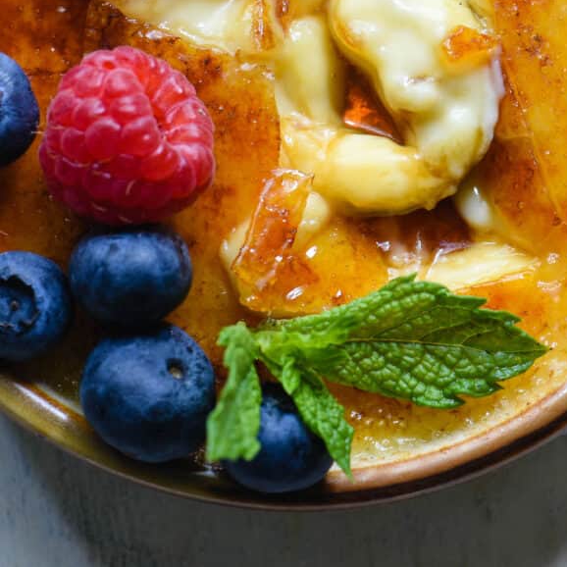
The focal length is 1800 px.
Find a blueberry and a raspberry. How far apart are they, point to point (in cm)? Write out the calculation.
Blueberry: pixel (149, 393), depth ≈ 22.2 cm
Raspberry: pixel (126, 138), depth ≈ 21.9 cm
Gap in the image plane ≈ 3.2 cm
Depth gap = 22.2 − 21.9 = 0.3 cm
Straight-line distance = √(gap in the image plane² + depth gap²) = √(3.2² + 0.3²) = 3.2 cm
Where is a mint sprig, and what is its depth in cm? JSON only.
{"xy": [371, 360], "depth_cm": 23.1}
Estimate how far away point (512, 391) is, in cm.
23.7
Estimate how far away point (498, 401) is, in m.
0.236
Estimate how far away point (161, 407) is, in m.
0.221
